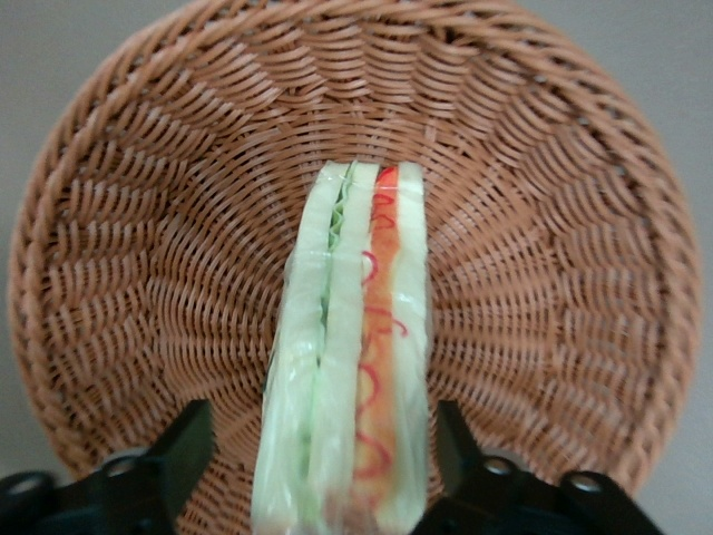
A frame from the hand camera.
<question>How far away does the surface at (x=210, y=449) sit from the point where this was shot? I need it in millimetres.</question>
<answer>about 151 mm</answer>
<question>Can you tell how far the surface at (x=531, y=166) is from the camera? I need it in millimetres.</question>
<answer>about 195 mm</answer>
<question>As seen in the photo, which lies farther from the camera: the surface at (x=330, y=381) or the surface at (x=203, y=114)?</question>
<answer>the surface at (x=203, y=114)</answer>
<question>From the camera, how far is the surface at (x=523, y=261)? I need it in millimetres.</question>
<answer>about 214 mm</answer>
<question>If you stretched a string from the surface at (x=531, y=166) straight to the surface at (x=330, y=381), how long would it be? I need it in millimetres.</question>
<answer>about 136 mm</answer>
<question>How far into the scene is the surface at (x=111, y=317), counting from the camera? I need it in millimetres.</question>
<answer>about 217 mm</answer>
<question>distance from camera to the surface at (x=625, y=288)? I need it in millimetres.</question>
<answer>about 187 mm</answer>
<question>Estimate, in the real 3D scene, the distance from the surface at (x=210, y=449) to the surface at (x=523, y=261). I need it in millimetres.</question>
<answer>about 163 mm</answer>
